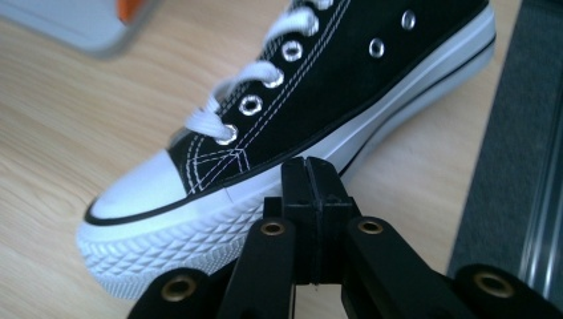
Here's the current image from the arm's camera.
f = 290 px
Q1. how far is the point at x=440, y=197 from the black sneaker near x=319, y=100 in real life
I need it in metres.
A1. 0.126

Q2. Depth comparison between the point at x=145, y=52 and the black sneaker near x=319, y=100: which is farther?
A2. point at x=145, y=52

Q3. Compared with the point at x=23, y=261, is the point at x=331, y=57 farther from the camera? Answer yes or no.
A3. no

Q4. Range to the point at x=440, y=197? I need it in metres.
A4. 0.194

